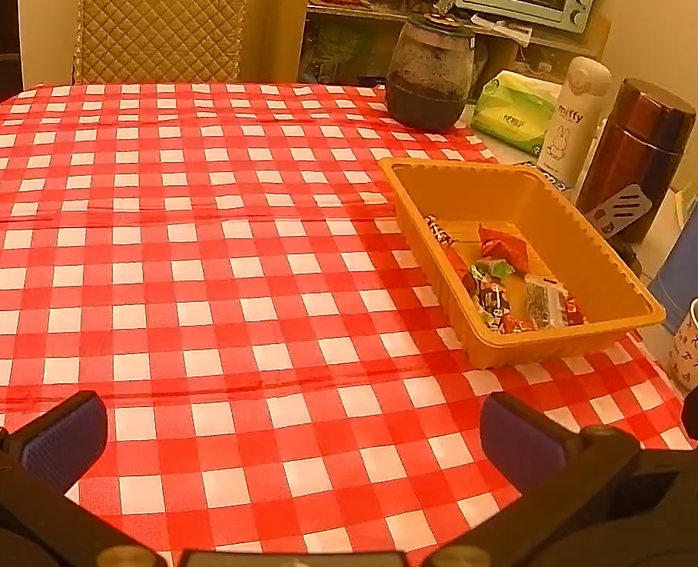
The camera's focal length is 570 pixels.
How far is pixel (125, 112) from where the picture was taken? No need to be exact. Write numbers in words.
Seventy-three centimetres.
What is the direct line distance between pixel (125, 112) and pixel (609, 141)? No need to be exact. Write numbers in words.
Sixty-six centimetres.
Report the point-to-point distance between pixel (231, 170) and pixel (527, 15). No need to be exact. Write numbers in words.
One hundred eighteen centimetres.
Work out how far pixel (527, 15) is from the camera's viewpoint. No need to be exact. Write numbers in words.
One hundred forty-three centimetres.
Depth reading at pixel (231, 170)? No need to be exact. Write numbers in words.
Sixty-six centimetres.
